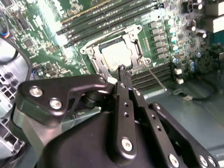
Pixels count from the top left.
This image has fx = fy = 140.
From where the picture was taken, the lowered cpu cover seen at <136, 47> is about 218 mm away.
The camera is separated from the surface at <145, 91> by 262 mm.
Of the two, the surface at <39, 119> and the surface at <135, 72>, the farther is the surface at <135, 72>.
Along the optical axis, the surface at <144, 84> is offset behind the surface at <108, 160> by 194 mm.
